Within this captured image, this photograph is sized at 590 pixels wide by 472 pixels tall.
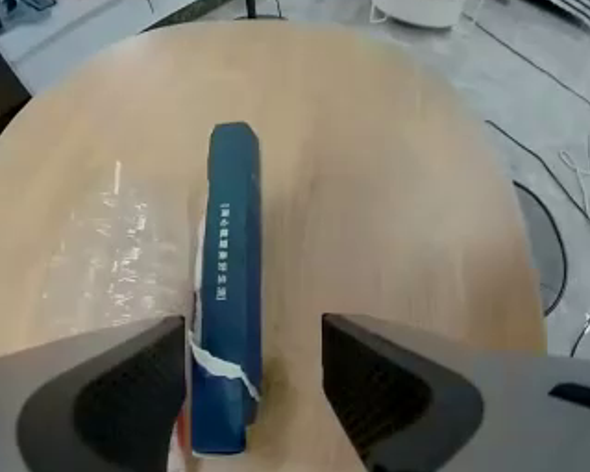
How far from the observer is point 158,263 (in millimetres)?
159

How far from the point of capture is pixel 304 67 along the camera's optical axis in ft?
0.776

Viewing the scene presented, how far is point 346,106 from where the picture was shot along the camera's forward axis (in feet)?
0.709

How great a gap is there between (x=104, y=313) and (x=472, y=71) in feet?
4.474

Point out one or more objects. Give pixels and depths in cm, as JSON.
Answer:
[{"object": "blue carton", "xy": [228, 261], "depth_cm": 13.2}]

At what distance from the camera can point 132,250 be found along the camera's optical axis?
0.161 metres

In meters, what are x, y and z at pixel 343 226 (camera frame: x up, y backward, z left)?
(0.005, -0.174, -0.030)

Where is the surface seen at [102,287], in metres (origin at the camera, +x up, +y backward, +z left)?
(-0.036, -0.150, 0.117)

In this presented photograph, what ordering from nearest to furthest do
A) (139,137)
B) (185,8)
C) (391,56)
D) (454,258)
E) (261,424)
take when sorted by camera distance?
(261,424) < (454,258) < (139,137) < (391,56) < (185,8)

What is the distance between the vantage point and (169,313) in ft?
0.486

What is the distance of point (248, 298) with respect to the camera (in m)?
0.115

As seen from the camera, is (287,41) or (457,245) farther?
(287,41)

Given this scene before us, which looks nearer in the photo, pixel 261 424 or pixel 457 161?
pixel 261 424

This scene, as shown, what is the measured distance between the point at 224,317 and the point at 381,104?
0.208 metres

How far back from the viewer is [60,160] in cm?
18.5

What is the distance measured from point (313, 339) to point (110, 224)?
0.149 metres

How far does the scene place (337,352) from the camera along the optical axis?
9.6 centimetres

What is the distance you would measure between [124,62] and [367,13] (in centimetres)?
136.0
